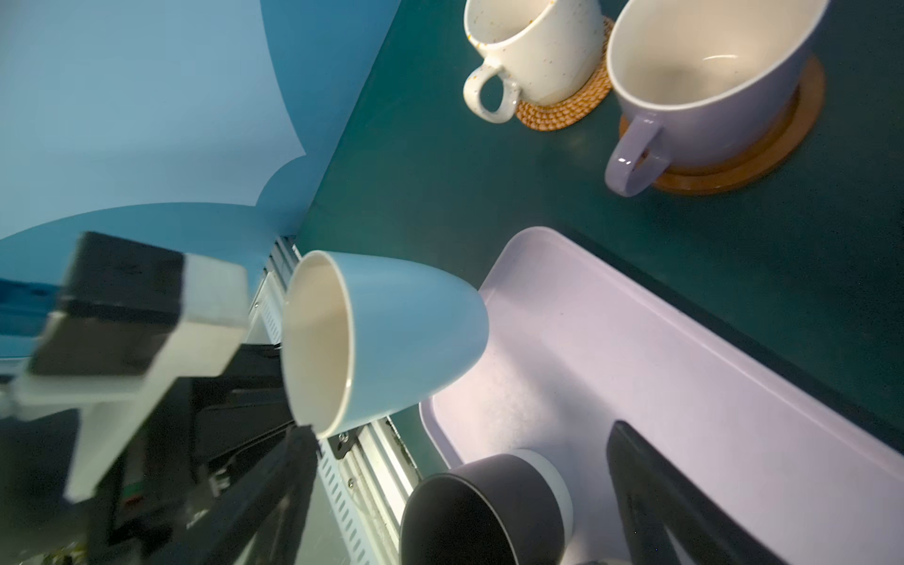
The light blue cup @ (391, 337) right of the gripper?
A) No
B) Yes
A
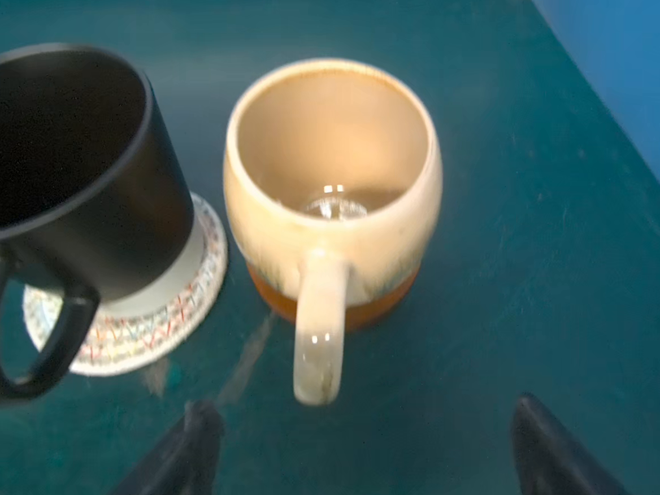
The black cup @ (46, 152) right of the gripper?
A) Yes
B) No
B
